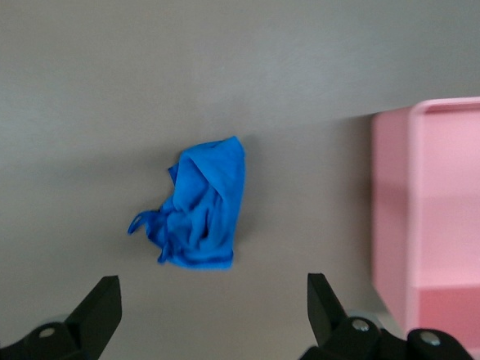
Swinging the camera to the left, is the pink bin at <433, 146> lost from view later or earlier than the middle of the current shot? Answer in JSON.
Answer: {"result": "earlier"}
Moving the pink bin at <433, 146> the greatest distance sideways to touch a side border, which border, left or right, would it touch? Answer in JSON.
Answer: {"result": "left"}
